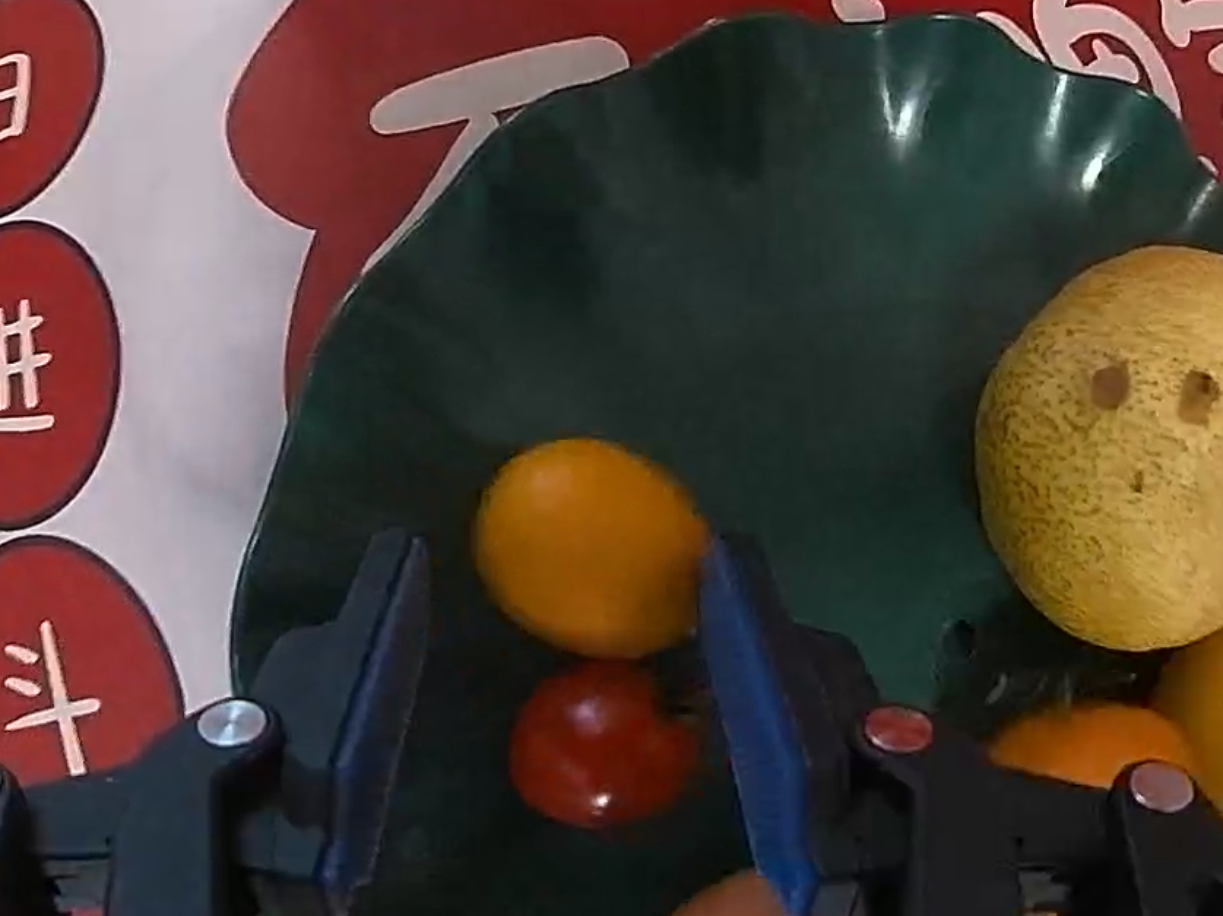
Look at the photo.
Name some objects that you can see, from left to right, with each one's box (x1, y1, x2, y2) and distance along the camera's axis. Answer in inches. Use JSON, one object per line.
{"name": "orange fruit", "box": [473, 438, 709, 659], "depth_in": 4.5}
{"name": "red tomato", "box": [510, 660, 700, 828], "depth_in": 4.7}
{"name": "orange fruit", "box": [989, 703, 1197, 789], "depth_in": 4.3}

